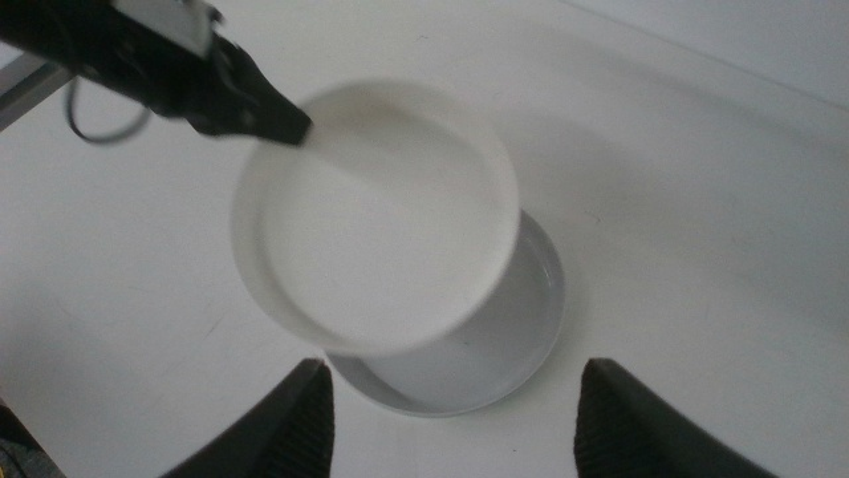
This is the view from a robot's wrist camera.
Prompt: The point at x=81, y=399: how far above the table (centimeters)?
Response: It's 0 cm up.

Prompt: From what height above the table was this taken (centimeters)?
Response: It's 40 cm up.

